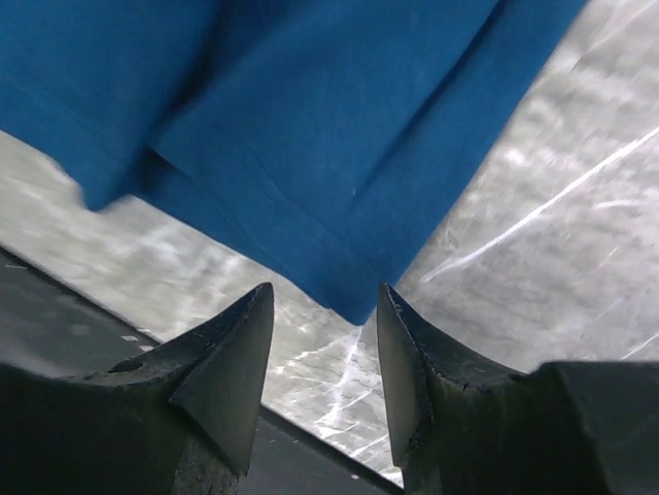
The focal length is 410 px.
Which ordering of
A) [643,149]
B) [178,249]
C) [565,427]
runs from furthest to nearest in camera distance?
1. [178,249]
2. [643,149]
3. [565,427]

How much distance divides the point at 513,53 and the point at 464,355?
0.120 meters

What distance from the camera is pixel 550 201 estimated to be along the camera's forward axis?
16.6 cm

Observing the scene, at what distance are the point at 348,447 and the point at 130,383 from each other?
17.7cm

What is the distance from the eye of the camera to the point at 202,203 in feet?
0.621

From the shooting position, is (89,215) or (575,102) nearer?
(575,102)

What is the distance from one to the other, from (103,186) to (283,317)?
0.100 metres

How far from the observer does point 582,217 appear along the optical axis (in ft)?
0.544

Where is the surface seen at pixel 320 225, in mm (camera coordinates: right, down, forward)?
(-8, -9, 179)

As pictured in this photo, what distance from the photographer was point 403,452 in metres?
0.090

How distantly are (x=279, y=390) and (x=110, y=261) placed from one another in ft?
0.363

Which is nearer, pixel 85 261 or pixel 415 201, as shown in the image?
pixel 415 201

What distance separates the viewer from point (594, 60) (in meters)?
0.152

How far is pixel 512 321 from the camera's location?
18.1 cm

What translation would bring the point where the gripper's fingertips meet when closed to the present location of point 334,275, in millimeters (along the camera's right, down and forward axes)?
(4, -5, 35)

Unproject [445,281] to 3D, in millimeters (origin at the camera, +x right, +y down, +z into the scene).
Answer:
(48, 16, 182)

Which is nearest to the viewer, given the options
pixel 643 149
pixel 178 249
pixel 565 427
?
pixel 565 427

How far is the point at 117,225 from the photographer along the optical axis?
203 millimetres

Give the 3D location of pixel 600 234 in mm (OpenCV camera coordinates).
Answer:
(109, -4, 166)

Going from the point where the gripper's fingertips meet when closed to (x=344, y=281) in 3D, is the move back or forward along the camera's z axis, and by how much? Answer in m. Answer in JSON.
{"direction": "forward", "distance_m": 0.035}

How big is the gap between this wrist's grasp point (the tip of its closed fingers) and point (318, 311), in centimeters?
5.0

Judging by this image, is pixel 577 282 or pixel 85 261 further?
pixel 85 261

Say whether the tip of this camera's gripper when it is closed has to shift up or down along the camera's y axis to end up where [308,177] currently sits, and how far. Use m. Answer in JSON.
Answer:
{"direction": "up", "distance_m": 0.047}

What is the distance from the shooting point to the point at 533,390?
3.7 centimetres

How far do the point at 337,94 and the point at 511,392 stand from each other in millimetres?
136

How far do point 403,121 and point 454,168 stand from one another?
0.029 metres

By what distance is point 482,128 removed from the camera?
15.7cm
